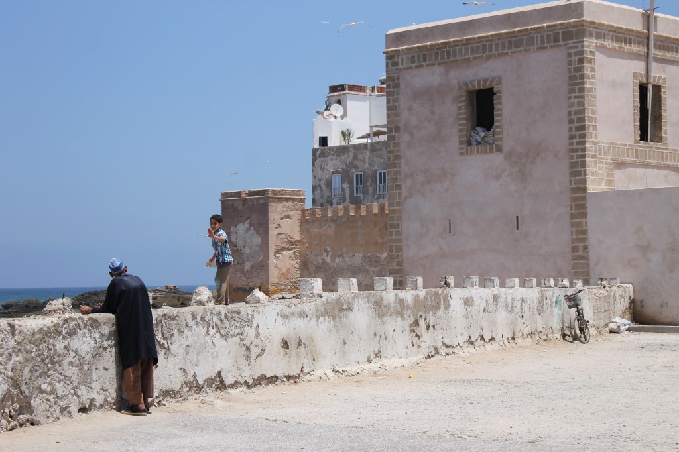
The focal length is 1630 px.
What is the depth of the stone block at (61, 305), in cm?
1219.1
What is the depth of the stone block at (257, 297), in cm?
1458.1
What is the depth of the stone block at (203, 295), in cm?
1381.9
